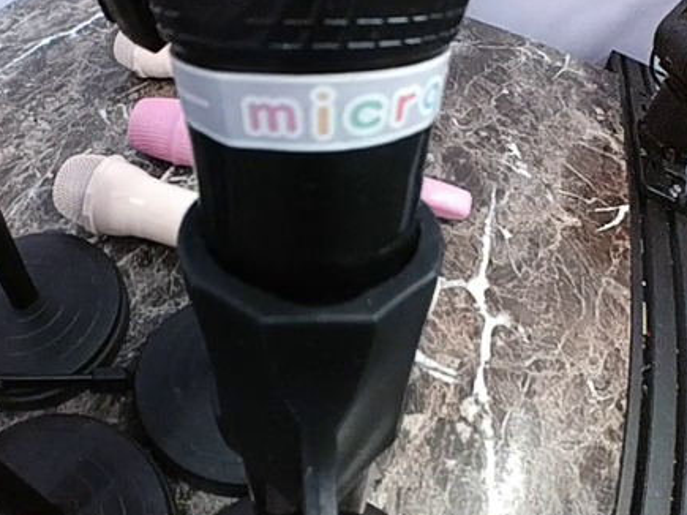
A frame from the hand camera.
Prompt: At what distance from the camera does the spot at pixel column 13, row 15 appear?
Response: About 497 millimeters

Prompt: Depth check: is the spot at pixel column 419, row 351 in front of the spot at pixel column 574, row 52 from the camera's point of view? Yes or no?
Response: Yes

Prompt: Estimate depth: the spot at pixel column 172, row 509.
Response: About 208 millimeters

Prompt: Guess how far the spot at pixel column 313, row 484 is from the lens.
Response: About 75 millimeters

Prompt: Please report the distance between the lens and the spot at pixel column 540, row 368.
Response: About 299 millimeters

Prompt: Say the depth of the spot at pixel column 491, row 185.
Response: About 400 millimeters

